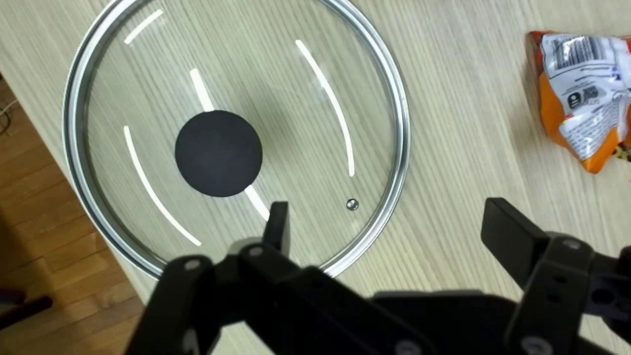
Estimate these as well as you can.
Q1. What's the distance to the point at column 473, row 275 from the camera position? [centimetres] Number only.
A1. 32.3

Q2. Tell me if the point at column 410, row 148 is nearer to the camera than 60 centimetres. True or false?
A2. True

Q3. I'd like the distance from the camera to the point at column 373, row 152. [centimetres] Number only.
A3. 30.2

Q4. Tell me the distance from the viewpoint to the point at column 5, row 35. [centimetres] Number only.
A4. 28.7

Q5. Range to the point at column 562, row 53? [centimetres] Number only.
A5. 26.4

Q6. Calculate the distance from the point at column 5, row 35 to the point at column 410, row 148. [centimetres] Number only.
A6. 33.9

